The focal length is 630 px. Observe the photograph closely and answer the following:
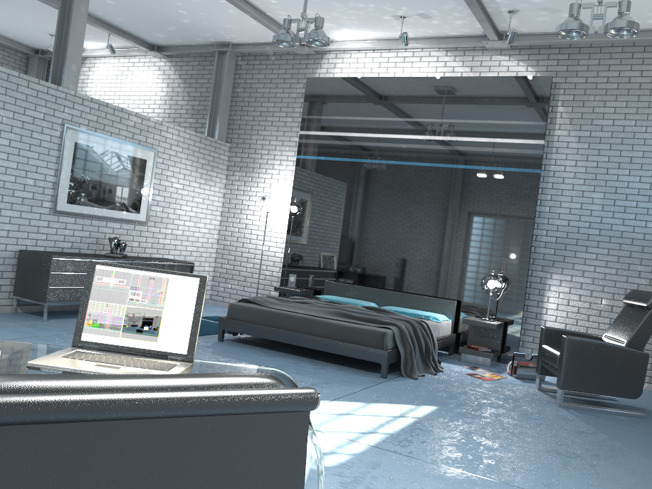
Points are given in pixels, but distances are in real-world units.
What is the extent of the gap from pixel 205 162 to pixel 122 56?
315 cm

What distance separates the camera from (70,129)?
23.5 feet

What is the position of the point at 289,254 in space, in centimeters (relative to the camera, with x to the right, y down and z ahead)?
(-52, 14, 902)

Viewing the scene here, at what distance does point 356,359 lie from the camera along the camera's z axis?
6.57 m

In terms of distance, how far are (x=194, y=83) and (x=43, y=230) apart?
4128mm

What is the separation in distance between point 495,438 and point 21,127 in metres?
5.55

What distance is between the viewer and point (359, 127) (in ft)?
28.3

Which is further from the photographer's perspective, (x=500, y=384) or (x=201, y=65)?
(x=201, y=65)

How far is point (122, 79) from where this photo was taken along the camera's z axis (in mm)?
10944

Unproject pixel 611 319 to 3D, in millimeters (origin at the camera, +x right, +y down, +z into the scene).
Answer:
(3268, 865, 7178)

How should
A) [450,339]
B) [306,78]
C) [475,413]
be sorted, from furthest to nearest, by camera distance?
[306,78], [450,339], [475,413]

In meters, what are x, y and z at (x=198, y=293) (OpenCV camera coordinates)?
(-0.40, 0.15, 1.98)

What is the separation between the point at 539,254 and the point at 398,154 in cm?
222

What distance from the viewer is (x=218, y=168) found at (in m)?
9.60

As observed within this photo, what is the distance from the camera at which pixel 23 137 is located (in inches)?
263

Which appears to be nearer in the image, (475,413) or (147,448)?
(147,448)

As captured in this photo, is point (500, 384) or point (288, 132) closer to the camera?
point (500, 384)

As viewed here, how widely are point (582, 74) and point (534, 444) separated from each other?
4.99m

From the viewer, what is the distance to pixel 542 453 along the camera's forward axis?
403cm

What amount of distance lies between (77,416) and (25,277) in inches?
264

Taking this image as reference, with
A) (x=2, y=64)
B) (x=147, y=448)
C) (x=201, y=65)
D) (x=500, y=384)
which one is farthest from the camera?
(x=2, y=64)

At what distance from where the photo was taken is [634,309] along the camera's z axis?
5.84 metres

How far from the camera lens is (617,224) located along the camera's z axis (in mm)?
7204
